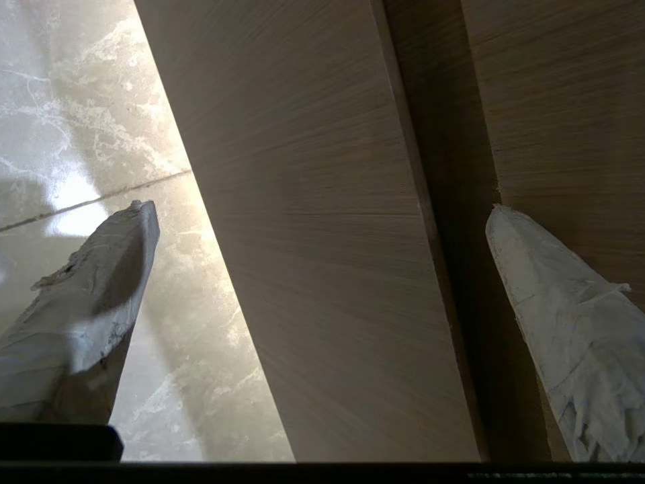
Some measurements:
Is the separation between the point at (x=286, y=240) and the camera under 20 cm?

no

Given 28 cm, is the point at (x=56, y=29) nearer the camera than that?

no

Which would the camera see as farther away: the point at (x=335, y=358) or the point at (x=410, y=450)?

point at (x=335, y=358)

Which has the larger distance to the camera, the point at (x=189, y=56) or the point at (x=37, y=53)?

point at (x=37, y=53)

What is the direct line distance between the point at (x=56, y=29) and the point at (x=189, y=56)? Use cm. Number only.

34.5

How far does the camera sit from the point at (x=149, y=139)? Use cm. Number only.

56.9

